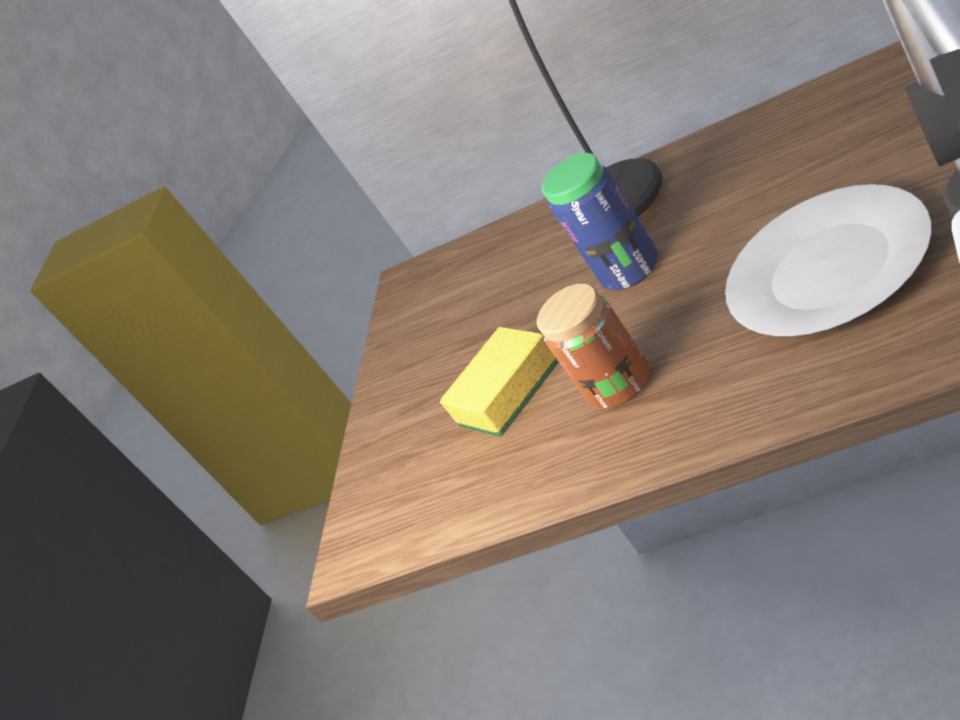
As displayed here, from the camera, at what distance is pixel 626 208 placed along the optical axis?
1418 millimetres

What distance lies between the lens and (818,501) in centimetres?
215.4

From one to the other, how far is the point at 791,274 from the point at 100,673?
4.710 feet

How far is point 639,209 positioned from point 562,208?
0.168 m

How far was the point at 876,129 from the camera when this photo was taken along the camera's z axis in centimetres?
142.0

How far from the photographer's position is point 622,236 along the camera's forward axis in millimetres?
1417

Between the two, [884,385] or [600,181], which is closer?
[884,385]

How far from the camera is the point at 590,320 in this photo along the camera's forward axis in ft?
4.168

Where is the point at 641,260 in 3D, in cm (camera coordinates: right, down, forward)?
(16.8, -10.4, 143.8)

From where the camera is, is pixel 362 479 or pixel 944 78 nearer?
pixel 944 78

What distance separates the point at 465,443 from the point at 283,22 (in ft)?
2.016

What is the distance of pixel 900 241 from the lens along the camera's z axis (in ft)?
4.140

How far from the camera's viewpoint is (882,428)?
45.38 inches

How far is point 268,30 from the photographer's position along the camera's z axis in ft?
5.593

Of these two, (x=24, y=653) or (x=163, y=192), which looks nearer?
(x=24, y=653)

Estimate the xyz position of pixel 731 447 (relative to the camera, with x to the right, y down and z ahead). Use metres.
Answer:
(0.219, 0.076, 1.205)

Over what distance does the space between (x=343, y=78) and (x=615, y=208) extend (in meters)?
0.500
